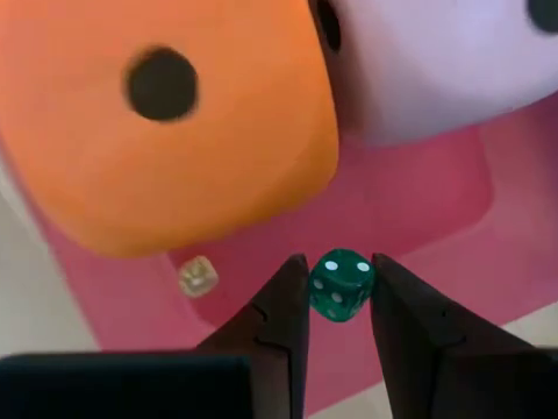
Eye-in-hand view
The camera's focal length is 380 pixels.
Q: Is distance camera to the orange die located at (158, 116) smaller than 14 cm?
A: Yes
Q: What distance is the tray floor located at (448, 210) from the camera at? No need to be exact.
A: 18 cm
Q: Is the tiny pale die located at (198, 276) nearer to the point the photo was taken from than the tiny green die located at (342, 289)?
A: No
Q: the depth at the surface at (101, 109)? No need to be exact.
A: 8 cm
